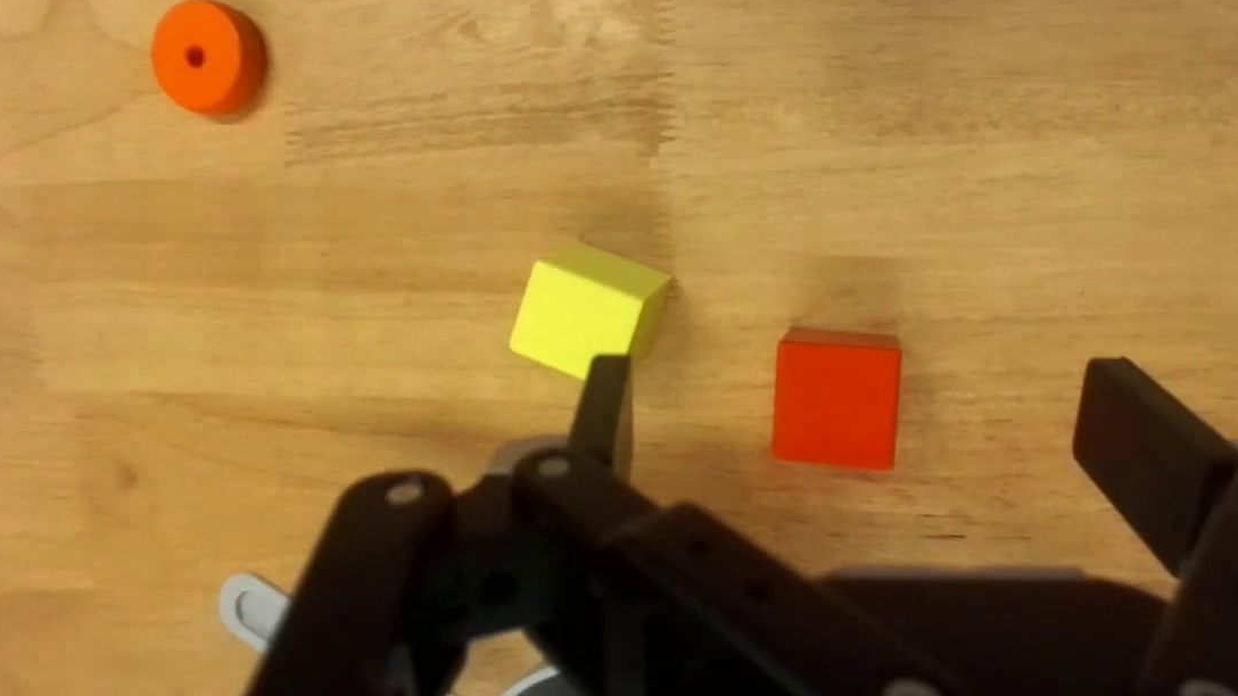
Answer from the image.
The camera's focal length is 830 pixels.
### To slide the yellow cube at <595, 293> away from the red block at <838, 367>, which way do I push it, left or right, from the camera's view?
left

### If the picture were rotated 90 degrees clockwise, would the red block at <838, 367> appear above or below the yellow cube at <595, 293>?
below

